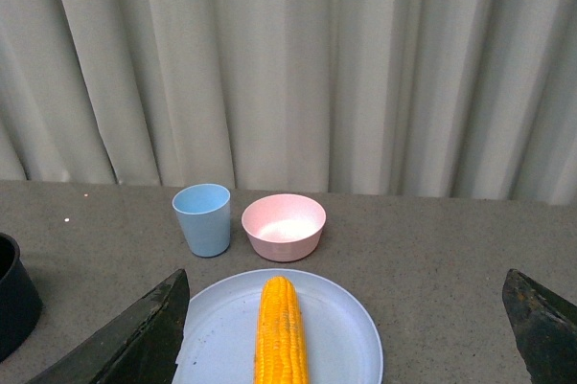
Left of the end effector or right of it, where's the corn? Return JSON.
Answer: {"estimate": "left"}
Is the gripper going to be short of the corn even after moving 0.26 metres in the direction it points? Return JSON.
Answer: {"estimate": false}
To have my jaws aim straight at the corn, which way in my camera view: up or down? Return JSON.
Answer: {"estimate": "down"}
